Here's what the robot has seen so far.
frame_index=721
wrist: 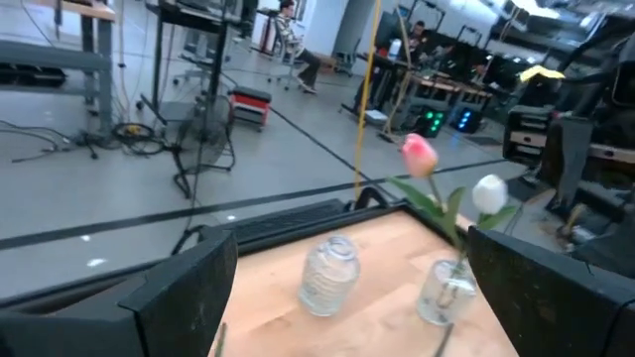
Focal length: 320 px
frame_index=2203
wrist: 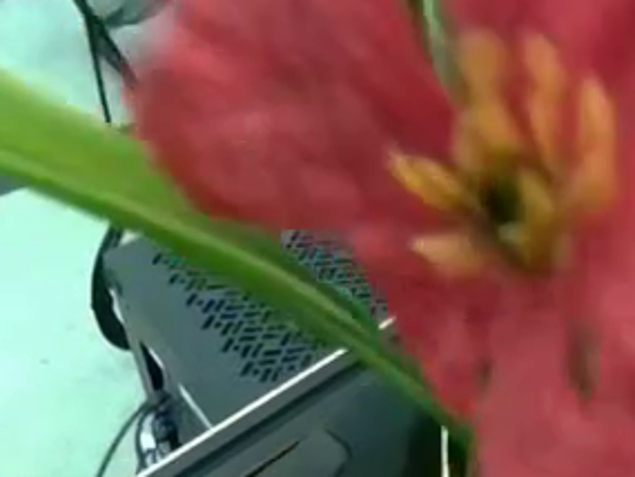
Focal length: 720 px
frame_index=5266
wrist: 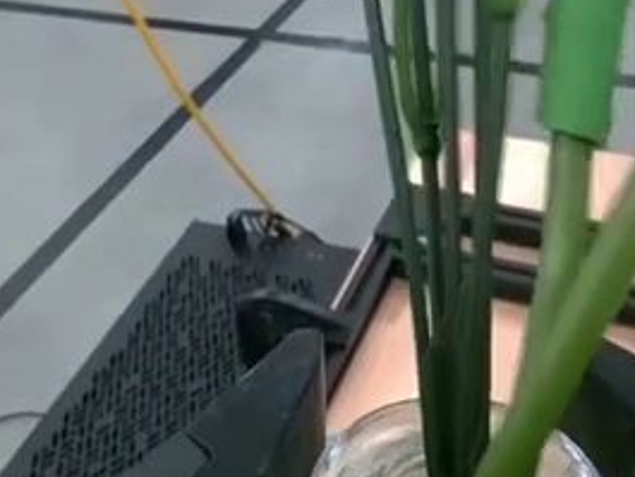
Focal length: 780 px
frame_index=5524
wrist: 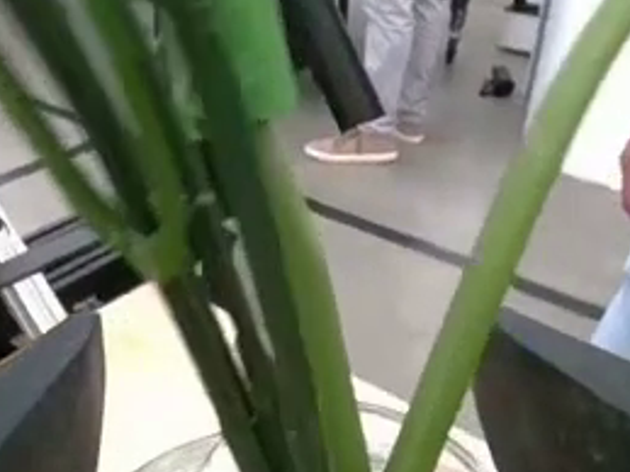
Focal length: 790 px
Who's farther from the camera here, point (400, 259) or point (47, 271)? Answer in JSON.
{"answer": "point (400, 259)"}
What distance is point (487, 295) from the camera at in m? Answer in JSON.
{"answer_m": 0.104}
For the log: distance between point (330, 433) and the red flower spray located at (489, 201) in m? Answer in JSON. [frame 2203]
{"answer_m": 0.028}
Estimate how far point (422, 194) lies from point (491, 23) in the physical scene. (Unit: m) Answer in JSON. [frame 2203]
{"answer_m": 0.018}
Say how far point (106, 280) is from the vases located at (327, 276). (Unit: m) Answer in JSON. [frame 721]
{"answer_m": 0.257}
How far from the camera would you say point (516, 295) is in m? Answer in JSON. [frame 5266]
{"answer_m": 0.490}
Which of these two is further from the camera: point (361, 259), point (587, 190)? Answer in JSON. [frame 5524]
{"answer": "point (587, 190)"}
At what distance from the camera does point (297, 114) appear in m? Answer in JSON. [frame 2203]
{"answer_m": 0.072}
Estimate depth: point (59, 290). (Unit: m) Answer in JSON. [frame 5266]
{"answer_m": 1.824}
